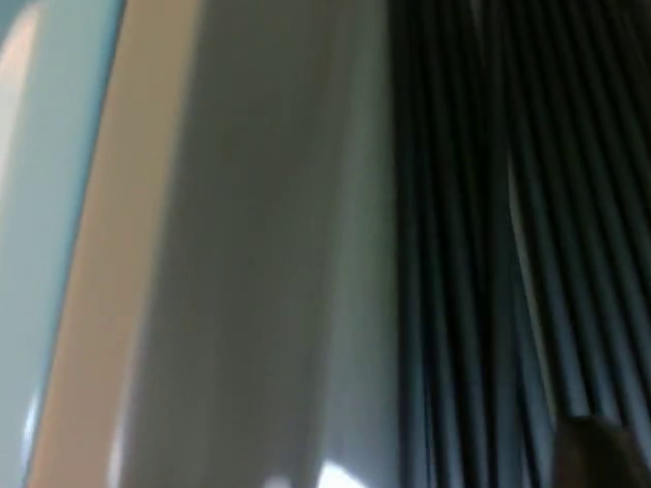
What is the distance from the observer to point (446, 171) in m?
0.232

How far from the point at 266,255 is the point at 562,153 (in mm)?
84

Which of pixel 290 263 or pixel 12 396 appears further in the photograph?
pixel 290 263

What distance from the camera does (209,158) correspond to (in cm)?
16.5

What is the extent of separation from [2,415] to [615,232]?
14.5cm

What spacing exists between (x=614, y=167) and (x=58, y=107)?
0.445 ft

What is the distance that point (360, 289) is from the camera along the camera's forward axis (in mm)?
226

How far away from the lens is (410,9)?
256 millimetres

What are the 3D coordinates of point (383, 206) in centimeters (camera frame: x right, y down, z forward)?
(1.5, -1.0, 23.5)

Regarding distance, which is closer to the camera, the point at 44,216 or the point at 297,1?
the point at 44,216

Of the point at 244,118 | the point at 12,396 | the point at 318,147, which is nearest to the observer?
the point at 12,396

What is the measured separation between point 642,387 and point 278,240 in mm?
87

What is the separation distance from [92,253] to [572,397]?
0.115 m

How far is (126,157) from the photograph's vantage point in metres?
0.147

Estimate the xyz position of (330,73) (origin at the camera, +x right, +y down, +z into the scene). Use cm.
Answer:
(0.1, -4.3, 23.4)

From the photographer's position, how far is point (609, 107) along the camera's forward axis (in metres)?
0.235

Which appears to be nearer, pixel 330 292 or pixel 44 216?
pixel 44 216

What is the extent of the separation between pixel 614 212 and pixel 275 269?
84 millimetres

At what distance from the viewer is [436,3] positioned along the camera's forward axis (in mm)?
255

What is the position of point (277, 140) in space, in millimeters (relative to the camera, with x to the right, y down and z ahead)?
(-10, -22, 198)

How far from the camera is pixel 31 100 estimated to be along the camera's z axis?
0.152 m

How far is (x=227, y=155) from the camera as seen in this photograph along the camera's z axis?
6.81 inches

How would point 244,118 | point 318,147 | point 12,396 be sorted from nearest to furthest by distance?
1. point 12,396
2. point 244,118
3. point 318,147
